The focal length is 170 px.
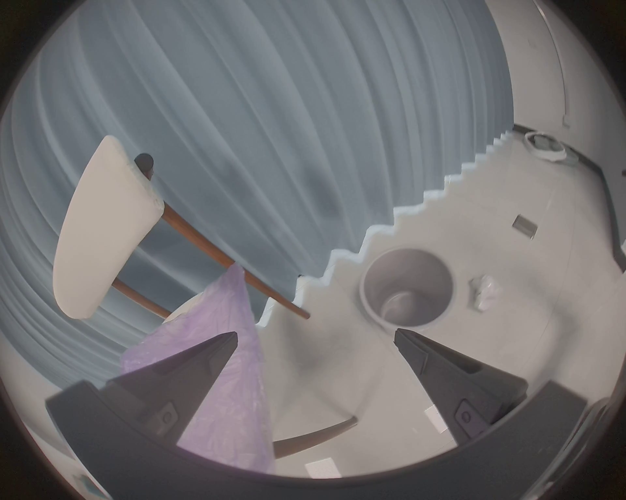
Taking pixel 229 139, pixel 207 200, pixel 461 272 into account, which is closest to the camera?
pixel 229 139

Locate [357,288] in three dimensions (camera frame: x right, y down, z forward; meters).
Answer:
(0.181, 0.153, 0.671)

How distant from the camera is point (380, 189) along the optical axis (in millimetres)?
621

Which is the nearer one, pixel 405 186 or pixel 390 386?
pixel 390 386

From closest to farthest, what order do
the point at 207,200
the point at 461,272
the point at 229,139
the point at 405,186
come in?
the point at 229,139
the point at 207,200
the point at 461,272
the point at 405,186

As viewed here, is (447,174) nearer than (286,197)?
No

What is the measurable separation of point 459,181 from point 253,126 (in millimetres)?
1095

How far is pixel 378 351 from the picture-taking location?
0.482 metres

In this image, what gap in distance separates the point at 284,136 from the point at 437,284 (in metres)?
0.598

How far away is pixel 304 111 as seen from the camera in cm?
34.8

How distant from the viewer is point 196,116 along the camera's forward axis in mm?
270

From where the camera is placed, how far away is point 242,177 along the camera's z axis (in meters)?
0.393

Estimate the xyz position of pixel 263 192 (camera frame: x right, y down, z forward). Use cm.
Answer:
(-13.4, -16.2, 43.7)

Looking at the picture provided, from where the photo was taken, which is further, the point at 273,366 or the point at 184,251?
the point at 273,366

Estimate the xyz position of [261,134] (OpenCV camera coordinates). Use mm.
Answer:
(-148, -335, 413)

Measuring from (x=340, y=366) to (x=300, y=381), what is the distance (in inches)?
6.28

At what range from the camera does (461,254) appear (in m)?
0.536

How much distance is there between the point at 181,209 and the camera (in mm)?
351

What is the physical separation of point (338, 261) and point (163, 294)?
71.8 cm

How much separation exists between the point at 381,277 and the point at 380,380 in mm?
327

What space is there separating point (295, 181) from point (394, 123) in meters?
0.449

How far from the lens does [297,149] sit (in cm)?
44.6

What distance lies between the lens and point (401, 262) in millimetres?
459
